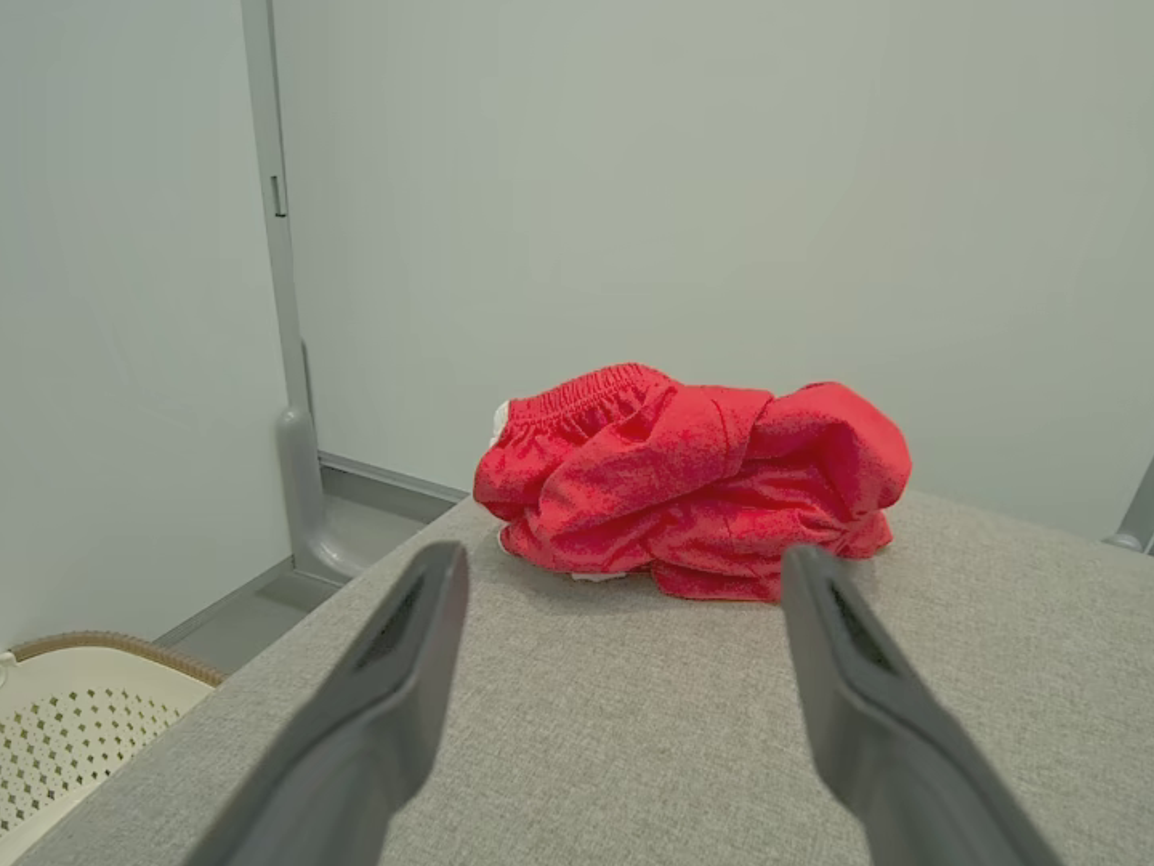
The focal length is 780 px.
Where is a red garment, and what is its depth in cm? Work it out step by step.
Pixel: (654, 473)
Opposite edges: (481, 463), (894, 503)
Size in the image = √((894 − 481)² + (503 − 463)²) = 415 px
Real size ≈ 18.6 cm
Distance from the camera = focal length × real size ÷ size in the image = 780 × 18.6 ÷ 415 = 35.0 cm
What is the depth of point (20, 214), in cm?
51.4
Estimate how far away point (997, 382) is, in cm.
74.2
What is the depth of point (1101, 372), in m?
0.705
